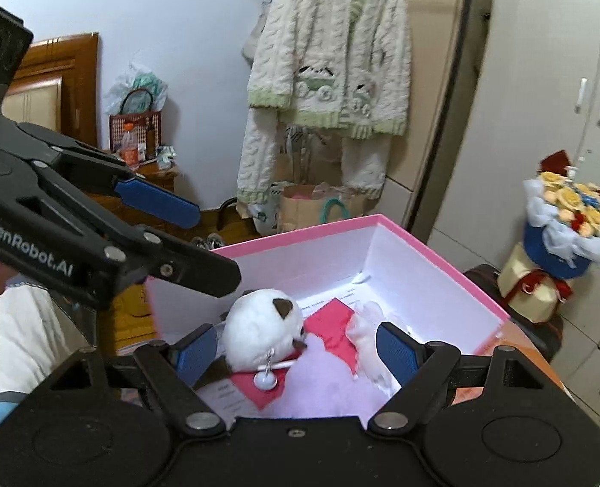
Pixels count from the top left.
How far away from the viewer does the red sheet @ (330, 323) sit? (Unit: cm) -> 37.0 centimeters
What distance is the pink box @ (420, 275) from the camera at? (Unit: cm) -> 35.2 centimeters
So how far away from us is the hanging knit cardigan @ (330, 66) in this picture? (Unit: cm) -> 84.9 centimeters
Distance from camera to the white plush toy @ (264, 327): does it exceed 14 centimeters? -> yes
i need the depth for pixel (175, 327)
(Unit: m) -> 0.295 meters
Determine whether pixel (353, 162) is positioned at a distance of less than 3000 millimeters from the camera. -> yes
